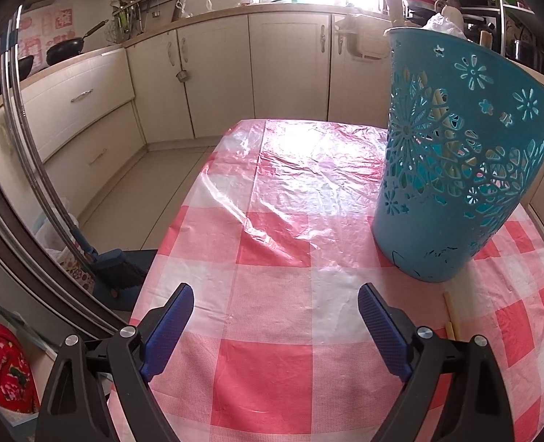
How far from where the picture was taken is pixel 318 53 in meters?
0.78

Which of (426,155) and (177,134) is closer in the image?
(426,155)

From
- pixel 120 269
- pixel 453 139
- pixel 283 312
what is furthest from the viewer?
pixel 120 269

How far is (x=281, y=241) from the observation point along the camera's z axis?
0.17 meters

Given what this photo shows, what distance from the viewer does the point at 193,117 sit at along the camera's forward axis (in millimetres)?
1087

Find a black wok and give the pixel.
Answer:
(64, 50)

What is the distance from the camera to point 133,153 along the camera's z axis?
3.683 ft

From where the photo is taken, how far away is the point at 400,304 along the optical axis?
12.8 cm

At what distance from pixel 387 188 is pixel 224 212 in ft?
0.44

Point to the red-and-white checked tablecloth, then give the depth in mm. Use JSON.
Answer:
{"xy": [276, 261], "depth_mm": 160}

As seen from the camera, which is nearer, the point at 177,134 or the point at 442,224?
the point at 442,224

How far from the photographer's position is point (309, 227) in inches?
7.20

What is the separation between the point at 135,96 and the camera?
0.97 metres

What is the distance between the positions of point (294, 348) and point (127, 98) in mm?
1387

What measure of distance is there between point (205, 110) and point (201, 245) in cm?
111.2

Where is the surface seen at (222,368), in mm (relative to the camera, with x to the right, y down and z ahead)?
(-28, 83, 104)

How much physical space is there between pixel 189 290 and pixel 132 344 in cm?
5.0

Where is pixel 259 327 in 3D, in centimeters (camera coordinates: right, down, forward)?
(-0.8, 6.4, 12.4)

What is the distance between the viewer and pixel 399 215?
0.13m
